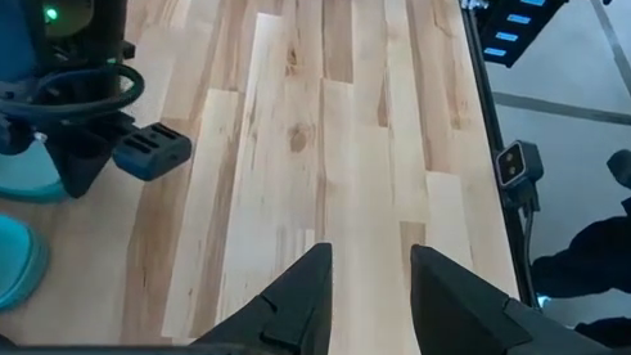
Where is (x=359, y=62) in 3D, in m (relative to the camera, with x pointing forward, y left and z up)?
(0.575, -0.061, 0.158)

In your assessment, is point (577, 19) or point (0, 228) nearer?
point (0, 228)

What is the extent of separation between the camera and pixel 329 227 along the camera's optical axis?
0.448 meters

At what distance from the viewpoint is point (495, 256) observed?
18.30 inches

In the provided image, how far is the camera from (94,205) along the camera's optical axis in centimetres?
41.5

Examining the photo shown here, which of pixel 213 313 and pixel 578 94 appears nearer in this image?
pixel 213 313

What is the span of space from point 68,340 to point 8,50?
0.237 metres

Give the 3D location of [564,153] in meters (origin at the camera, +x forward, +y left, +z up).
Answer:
(1.630, -1.013, 0.097)

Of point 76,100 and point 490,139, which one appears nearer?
point 76,100

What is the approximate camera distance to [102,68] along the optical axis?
0.910 ft

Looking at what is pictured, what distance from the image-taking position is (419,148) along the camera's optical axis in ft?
1.704

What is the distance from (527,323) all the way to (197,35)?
55.5 cm

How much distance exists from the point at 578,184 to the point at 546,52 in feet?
2.396

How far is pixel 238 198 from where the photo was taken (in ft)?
1.462

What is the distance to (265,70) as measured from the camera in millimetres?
537

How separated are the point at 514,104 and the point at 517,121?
91 millimetres

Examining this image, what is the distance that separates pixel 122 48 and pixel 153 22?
30.2 cm

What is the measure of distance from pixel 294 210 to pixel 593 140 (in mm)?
1743

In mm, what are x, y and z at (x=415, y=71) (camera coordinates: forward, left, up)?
(586, -142, 149)

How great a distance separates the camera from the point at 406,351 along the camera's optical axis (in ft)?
1.309

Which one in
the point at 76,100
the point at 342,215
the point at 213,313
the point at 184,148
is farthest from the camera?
the point at 342,215

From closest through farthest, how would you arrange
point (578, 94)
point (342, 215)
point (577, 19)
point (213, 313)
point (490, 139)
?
point (213, 313)
point (342, 215)
point (490, 139)
point (578, 94)
point (577, 19)

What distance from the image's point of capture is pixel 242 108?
1.645 feet
